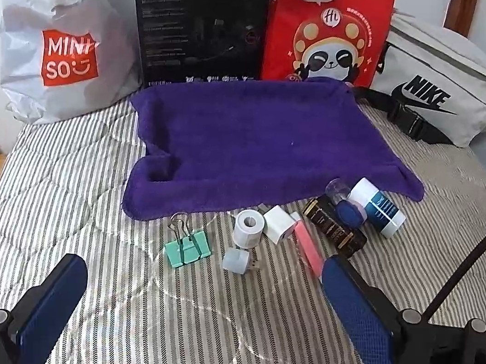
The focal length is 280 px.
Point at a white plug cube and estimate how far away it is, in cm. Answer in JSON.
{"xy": [280, 224], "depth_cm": 27.1}
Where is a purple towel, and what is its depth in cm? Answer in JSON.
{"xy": [255, 137], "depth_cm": 39.1}
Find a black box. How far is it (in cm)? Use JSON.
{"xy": [205, 18], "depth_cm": 38.9}
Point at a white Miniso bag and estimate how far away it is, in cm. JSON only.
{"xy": [59, 41], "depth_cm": 32.0}
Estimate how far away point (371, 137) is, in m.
0.36
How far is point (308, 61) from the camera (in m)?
0.43
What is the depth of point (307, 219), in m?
0.30
